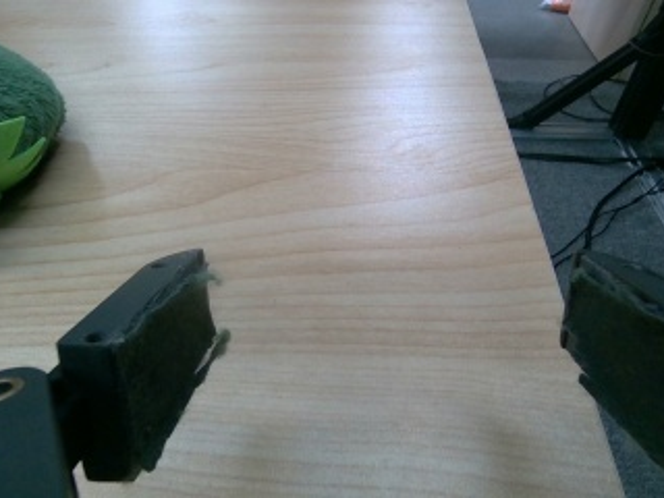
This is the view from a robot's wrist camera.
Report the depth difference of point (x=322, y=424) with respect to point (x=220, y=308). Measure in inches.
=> -1.0 in.
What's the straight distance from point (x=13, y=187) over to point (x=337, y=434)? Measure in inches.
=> 6.6 in.
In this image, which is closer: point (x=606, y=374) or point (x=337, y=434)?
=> Point (x=606, y=374).
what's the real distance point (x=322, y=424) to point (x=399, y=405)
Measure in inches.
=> 0.8 in.
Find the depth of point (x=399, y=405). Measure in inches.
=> 4.8 in.
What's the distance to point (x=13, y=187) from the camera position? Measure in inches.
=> 7.5 in.
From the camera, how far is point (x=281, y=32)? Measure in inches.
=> 11.3 in.
